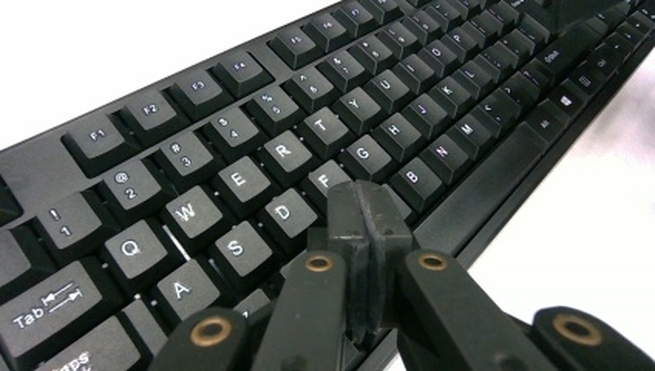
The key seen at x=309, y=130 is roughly 1.6 cm across.
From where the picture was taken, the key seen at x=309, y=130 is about 12.7 cm away.
